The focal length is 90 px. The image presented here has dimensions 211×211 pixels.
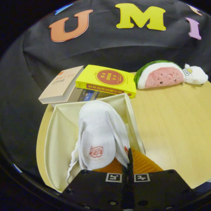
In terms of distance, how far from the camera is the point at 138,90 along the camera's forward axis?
0.443 metres

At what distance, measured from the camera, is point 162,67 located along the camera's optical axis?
346 millimetres

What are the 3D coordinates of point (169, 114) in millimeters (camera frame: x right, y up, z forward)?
(250, -39, 309)

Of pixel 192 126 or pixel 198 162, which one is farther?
pixel 192 126

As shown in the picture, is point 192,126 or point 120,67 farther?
point 120,67

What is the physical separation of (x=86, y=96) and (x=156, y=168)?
0.403 metres

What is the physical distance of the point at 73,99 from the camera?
1.270ft

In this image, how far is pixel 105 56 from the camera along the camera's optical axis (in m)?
0.585

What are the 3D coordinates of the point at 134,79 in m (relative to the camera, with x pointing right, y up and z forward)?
(0.138, 0.151, 0.436)

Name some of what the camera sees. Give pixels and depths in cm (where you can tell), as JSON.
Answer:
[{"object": "white shoe", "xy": [99, 128]}, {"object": "watermelon-slice plush", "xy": [159, 74], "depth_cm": 35.7}, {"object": "yellow book", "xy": [107, 80], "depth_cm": 40.8}, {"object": "pale wooden table", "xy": [188, 117], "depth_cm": 27.2}, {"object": "small white plush toy", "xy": [195, 74], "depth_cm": 32.8}, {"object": "open cream storage box", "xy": [60, 137], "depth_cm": 23.0}]

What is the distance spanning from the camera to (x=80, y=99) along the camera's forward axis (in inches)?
15.84

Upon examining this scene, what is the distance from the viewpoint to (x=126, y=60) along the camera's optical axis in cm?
59.9

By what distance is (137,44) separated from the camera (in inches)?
19.44

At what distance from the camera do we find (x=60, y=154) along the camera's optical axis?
197 mm

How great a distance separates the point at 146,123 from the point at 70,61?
685 millimetres

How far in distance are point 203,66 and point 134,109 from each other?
3.275ft

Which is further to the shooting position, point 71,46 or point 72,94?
point 71,46

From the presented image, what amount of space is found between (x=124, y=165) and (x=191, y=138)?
0.990ft
